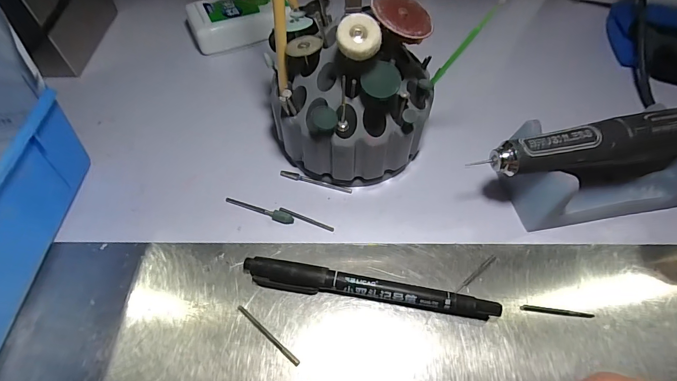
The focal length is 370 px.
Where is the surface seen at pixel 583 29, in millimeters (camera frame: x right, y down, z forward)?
(242, -159, 360)

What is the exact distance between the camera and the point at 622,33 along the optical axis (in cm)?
32.4

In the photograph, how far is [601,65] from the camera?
1.078 feet

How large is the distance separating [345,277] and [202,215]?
10.1cm

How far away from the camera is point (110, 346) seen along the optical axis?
18.9 cm

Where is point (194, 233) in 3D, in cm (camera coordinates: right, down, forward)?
(-8.7, 2.6, 22.4)

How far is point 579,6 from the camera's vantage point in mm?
376

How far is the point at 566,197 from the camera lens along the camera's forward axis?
20.2 cm

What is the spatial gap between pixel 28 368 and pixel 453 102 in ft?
1.02

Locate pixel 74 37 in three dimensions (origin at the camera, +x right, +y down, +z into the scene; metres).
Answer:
(-0.211, -0.122, 0.298)

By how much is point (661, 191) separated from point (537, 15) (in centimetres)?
23.7

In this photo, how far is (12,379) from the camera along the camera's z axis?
180 mm

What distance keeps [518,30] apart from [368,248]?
0.30 metres

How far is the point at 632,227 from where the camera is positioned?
22.9cm

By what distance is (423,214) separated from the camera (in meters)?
0.23

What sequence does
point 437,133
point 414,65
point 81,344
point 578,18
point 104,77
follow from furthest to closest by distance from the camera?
point 578,18 → point 104,77 → point 437,133 → point 414,65 → point 81,344

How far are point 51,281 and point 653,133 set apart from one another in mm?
344

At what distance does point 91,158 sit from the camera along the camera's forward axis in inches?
10.07

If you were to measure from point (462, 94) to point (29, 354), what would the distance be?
0.33 m

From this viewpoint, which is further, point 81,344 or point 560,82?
point 560,82

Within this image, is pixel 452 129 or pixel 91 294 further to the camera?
pixel 452 129

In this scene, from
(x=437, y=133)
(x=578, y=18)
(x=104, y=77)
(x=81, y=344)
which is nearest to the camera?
(x=81, y=344)

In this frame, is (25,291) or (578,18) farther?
(578,18)
